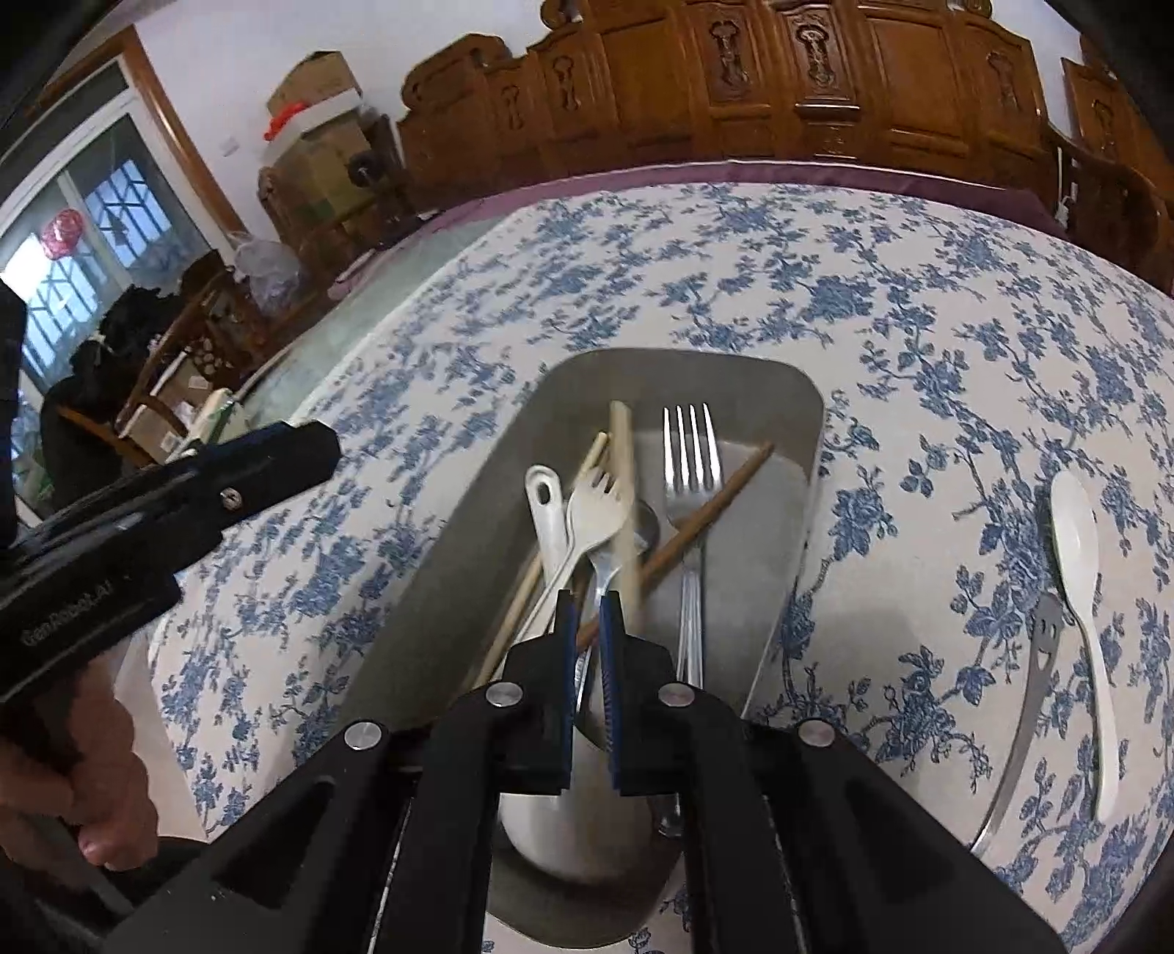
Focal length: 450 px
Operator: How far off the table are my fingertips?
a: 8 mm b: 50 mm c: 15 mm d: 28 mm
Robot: b
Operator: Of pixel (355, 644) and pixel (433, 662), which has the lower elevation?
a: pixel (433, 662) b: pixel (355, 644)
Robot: b
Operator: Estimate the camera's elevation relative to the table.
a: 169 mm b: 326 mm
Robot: a
